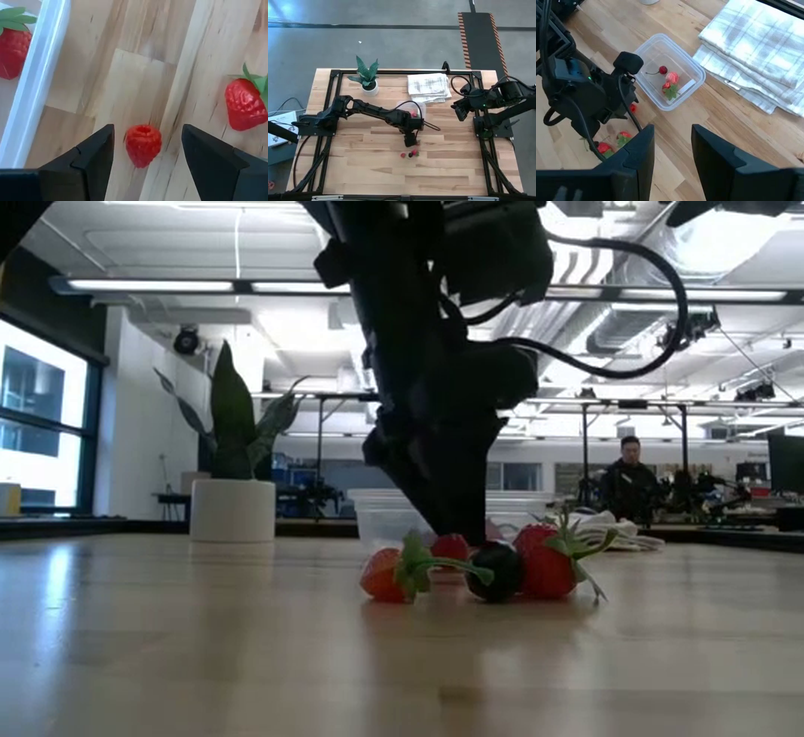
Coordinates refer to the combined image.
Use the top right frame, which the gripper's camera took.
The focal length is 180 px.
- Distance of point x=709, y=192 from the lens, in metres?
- 0.079 metres.
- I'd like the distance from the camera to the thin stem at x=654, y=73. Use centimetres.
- 45.9 centimetres.
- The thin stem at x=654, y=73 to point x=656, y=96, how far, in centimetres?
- 6.2 centimetres.
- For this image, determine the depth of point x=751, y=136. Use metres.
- 0.368 metres.
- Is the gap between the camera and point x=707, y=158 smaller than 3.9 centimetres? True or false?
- False.
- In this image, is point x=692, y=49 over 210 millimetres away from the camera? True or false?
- True.
